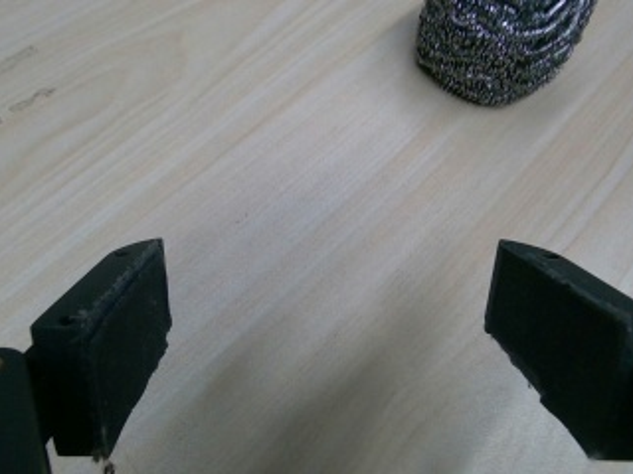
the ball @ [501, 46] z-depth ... 149 mm.
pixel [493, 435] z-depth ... 125 mm.
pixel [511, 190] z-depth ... 159 mm.
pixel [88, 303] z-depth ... 68 mm.
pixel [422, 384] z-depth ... 129 mm.
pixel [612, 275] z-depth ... 147 mm.
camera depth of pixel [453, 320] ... 138 mm.
